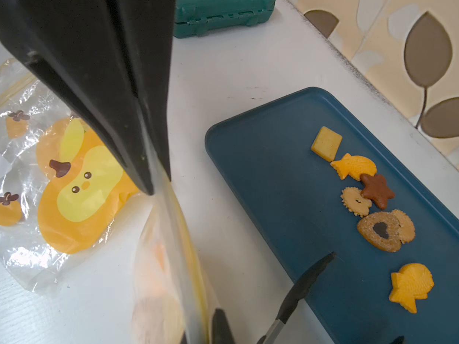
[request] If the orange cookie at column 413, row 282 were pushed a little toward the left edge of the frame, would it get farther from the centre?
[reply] no
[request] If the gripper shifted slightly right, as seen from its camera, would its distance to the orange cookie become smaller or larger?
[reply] smaller
